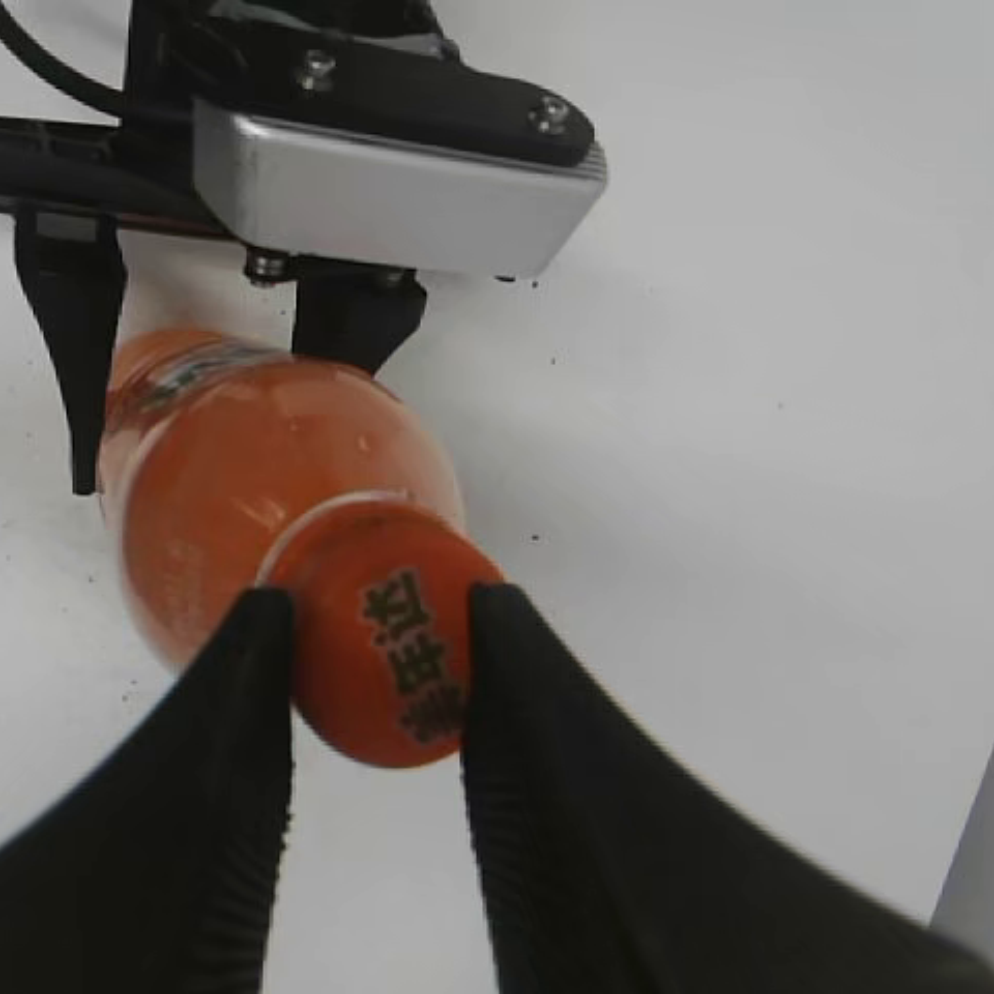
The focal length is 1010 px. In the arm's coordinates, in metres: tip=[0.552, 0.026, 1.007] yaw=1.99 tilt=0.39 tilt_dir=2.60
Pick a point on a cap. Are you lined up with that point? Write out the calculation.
Cap: at (388, 663)
Spot straight below the gripper: (381, 672)
Error right in the picture: about -0.001 m
Error up in the picture: about 0.003 m
Picture right, in the arm's axes = (cos(yaw), sin(yaw)) = (cos(1.99), sin(1.99)) = (-0.407, 0.913)
Picture up, in the arm's axes = (-sin(yaw), cos(yaw)) = (-0.913, -0.407)
Move = error right * picture right + error up * picture up = -0.001 * (-0.407, 0.913) + 0.003 * (-0.913, -0.407) = (-0.002, -0.002) m
New position = tip + move = (0.552, 0.026) + (-0.002, -0.002) = (0.550, 0.024) m
Length of the move = sqrt((-0.002)^2 + (-0.002)^2) = 0.003 m
Lined up (within 0.02 m)? 0.003 < 0.02, so yes
